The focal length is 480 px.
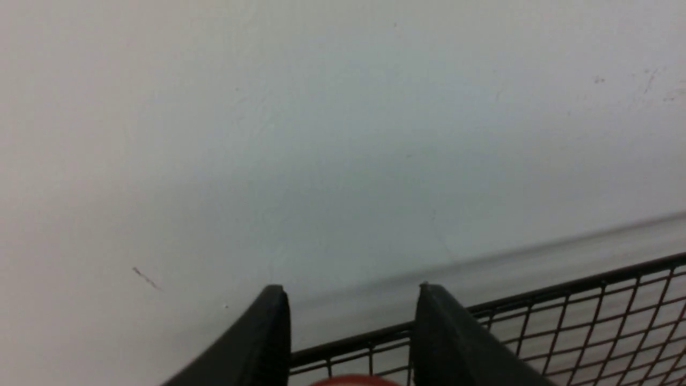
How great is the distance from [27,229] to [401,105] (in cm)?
11.0

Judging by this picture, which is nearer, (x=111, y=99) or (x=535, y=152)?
(x=111, y=99)

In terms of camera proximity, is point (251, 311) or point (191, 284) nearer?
point (251, 311)

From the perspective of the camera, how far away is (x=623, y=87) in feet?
0.530

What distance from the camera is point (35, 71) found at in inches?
4.31

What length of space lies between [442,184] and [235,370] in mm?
109

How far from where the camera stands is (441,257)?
18.8 cm

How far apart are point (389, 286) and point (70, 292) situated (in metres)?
0.111

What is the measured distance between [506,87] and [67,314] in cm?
15.7

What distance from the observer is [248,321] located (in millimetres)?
94

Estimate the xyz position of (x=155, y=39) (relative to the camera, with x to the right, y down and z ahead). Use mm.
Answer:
(-43, -36, 111)

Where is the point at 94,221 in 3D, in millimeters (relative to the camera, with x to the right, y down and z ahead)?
(-71, 6, 138)

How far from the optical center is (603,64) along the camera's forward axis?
15.3 centimetres

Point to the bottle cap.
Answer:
(353, 381)

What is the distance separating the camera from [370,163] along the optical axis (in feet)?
0.499

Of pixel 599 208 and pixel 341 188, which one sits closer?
pixel 341 188

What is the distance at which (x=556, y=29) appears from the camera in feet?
0.455

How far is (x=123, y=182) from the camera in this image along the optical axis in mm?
132
